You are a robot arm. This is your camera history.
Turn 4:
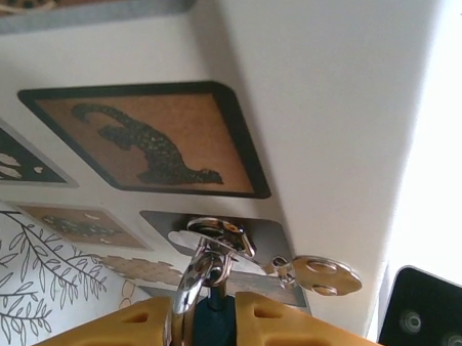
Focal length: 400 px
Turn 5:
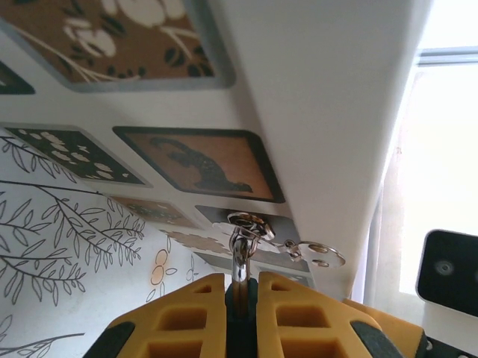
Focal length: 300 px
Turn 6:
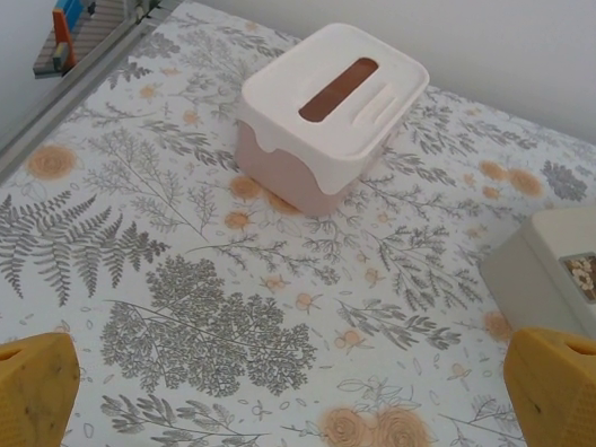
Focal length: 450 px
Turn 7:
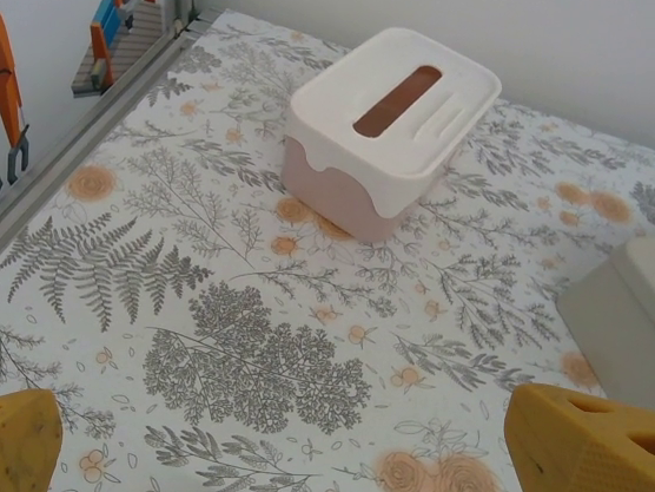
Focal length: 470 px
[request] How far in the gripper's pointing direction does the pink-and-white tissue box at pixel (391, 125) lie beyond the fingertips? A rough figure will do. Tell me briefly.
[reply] Around 30 cm forward.
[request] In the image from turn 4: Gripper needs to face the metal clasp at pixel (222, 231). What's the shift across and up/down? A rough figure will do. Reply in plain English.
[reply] 0 cm to the right and 3 cm up to line up with the metal clasp at pixel (222, 231).
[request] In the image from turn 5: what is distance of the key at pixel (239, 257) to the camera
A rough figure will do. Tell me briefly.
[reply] About 8 cm.
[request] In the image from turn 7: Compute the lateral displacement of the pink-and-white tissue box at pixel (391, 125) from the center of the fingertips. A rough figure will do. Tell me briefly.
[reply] Roughly 9 cm to the right.
